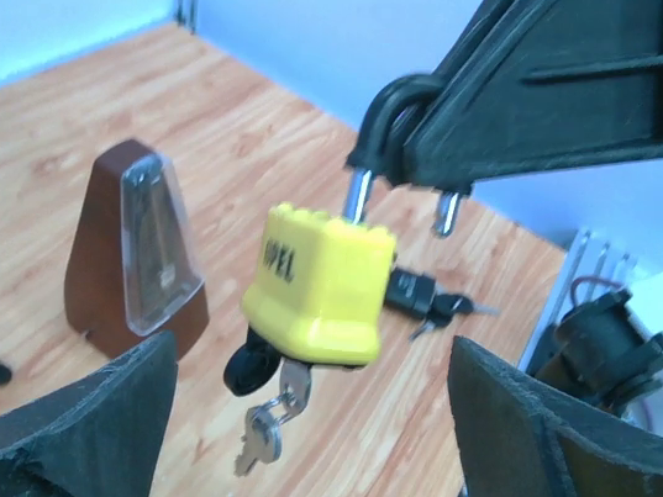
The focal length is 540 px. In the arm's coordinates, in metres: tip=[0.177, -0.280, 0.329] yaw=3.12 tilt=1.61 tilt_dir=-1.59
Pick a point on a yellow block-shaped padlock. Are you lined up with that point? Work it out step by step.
Yellow block-shaped padlock: pixel (312, 299)
Going straight down, the gripper lands at: (312, 347)
Gap right in the picture ≈ -0.005 m
Gap up in the picture ≈ 0.000 m
Picture right, in the arm's axes = (cos(yaw), sin(yaw)) = (cos(3.12), sin(3.12)) = (-1.000, 0.022)
Picture up, in the arm's axes = (-sin(yaw), cos(yaw)) = (-0.022, -1.000)
Move = gap right · picture right + gap up · picture up = -0.005 · (-1.000, 0.022) + 0.000 · (-0.022, -1.000) = (0.005, 0.000) m
New position = tip + move = (0.177, -0.280) + (0.005, 0.000) = (0.182, -0.280) m
Distance to move = √(0.005² + 0.000²) = 0.005 m
Lined up (within 0.02 m)? 0.005 < 0.02, so yes
